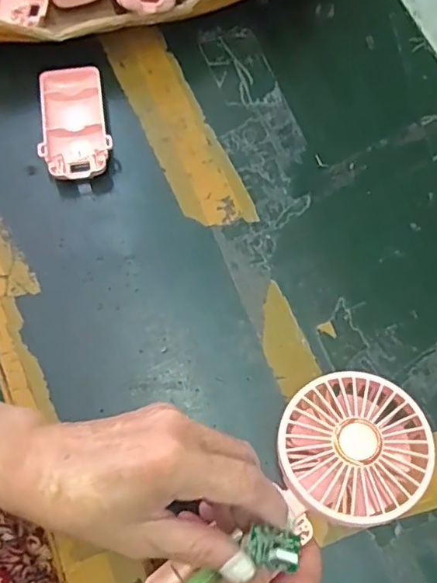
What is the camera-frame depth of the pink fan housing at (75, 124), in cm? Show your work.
Opposite edges: (66, 68), (79, 182)
Real size across the line of sight ≈ 8.6 cm
Apparent size = √((79 - 66)² + (182 - 68)²) = 115 px
Focal length ≈ 570 px
Depth = focal length × real size / apparent size = 570 × 8.6 / 115 = 42.6 cm
